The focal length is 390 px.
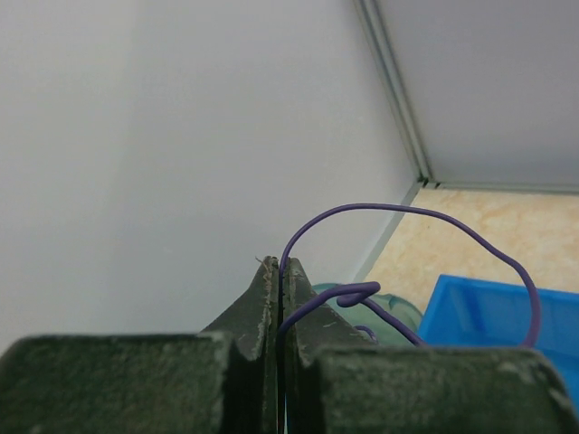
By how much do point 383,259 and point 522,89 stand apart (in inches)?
14.72

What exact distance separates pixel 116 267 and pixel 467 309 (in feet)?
1.48

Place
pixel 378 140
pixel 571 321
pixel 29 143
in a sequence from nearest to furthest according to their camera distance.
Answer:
pixel 29 143 → pixel 571 321 → pixel 378 140

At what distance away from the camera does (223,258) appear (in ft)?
1.80

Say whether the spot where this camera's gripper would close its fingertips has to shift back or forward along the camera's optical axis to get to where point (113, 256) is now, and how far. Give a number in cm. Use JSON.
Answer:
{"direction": "forward", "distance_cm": 29.2}

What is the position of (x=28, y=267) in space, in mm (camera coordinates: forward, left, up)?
(384, 262, -50)

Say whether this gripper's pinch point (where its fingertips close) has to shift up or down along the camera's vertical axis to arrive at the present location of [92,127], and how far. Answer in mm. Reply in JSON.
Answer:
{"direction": "up", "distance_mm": 116}

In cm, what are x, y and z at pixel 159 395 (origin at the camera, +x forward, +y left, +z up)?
(3.1, 1.0, -1.4)

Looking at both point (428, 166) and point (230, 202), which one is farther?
point (428, 166)

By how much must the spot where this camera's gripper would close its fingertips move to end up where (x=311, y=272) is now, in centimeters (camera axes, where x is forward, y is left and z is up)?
(53.3, -4.1, -7.7)

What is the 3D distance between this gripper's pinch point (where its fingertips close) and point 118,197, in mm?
351

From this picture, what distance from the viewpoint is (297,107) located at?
0.62m

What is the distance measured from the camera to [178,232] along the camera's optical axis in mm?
497

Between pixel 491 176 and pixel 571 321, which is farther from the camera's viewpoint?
pixel 491 176

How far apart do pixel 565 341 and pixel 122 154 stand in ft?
1.86

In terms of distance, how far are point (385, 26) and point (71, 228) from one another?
62.3 cm

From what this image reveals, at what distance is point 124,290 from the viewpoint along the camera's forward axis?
454 millimetres

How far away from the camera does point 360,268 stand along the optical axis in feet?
2.51

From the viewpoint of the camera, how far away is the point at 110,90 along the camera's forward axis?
1.393 ft

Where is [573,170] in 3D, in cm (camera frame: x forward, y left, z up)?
(70.2, -50.8, 8.4)

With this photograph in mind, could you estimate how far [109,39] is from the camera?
0.42 metres

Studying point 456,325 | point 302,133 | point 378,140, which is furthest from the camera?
point 378,140

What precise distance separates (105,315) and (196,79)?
0.31 meters

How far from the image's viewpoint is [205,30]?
0.50 meters

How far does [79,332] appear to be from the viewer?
16.52 inches

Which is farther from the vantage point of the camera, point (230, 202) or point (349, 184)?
point (349, 184)

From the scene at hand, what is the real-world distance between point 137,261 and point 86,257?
0.190ft
